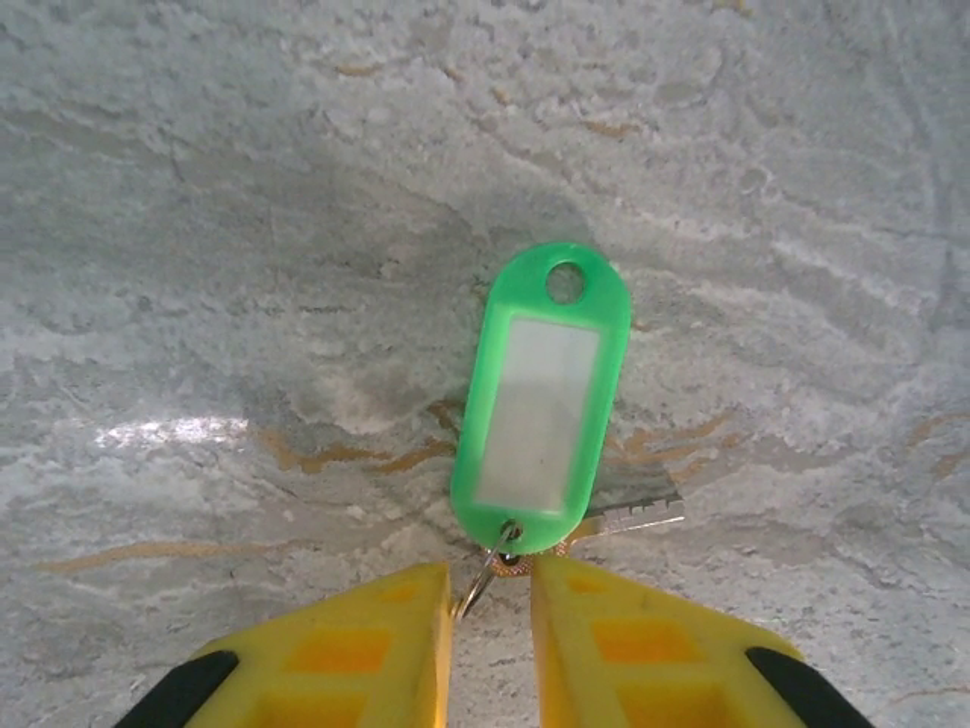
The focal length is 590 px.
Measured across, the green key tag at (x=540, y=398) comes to 0.9 in.
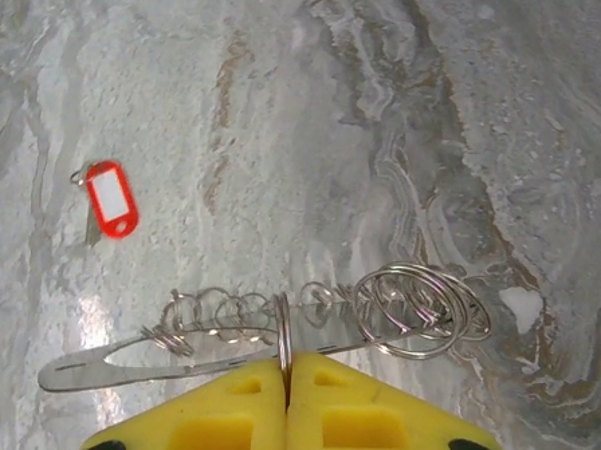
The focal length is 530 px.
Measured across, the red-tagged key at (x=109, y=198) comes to 1.0 in.
